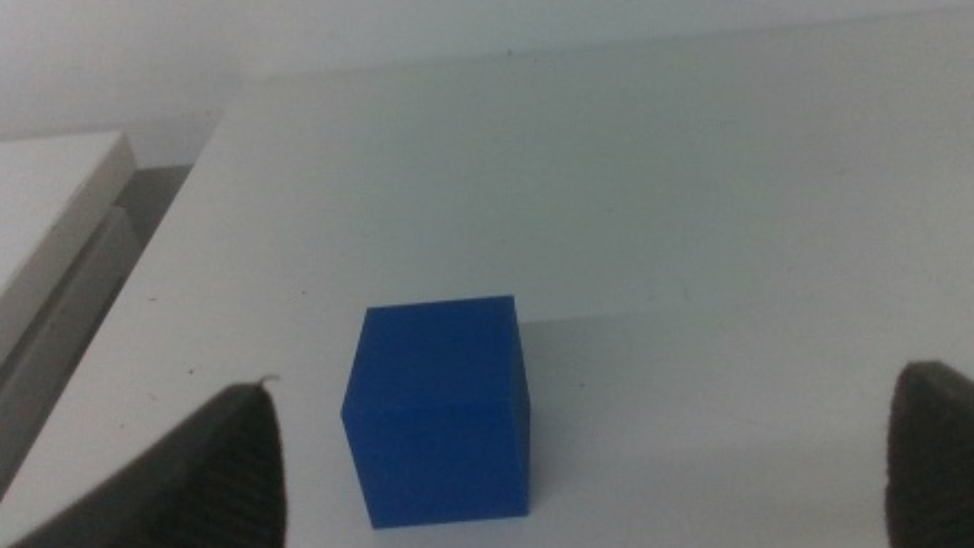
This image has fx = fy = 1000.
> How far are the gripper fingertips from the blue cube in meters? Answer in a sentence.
Right now, the blue cube is 0.178 m from the gripper tips.
